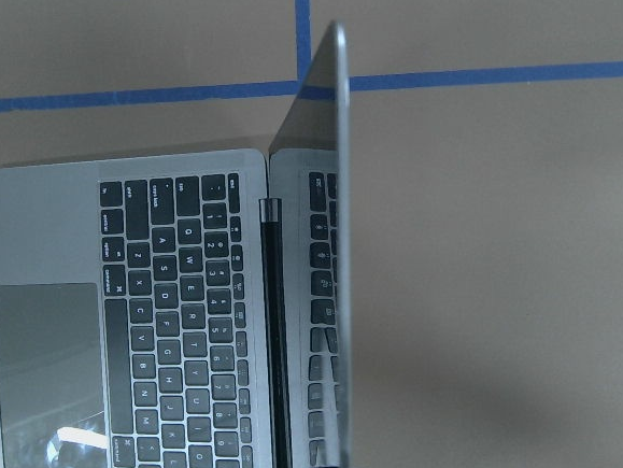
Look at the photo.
Query: Checking: how far is point (197, 36) from point (1, 82)?
A) 151 millimeters B) 293 millimeters
Result: A)
Query: How far away from the viewer does point (264, 398) sit?
A) 682 millimeters B) 171 millimeters C) 342 millimeters D) 86 millimeters
Result: C)
Query: How far back from the lens is point (506, 382)?
A) 123 millimeters B) 202 millimeters C) 74 millimeters D) 333 millimeters
Result: D)
Query: Depth of point (197, 36) from the viewer?
A) 578 millimeters B) 349 millimeters C) 210 millimeters
Result: B)
Query: Distance from camera to point (281, 348): does it exceed 850 millimeters?
A) No B) Yes
Result: A)
Query: What distance is point (517, 321) from the camera at?
A) 332 millimeters B) 620 millimeters
Result: A)
Query: What distance is point (1, 82) from the camera at?
A) 362 millimeters B) 206 millimeters C) 635 millimeters D) 1115 millimeters
Result: A)
Query: Depth of point (145, 166) from the viewer?
A) 181 millimeters B) 347 millimeters
Result: B)
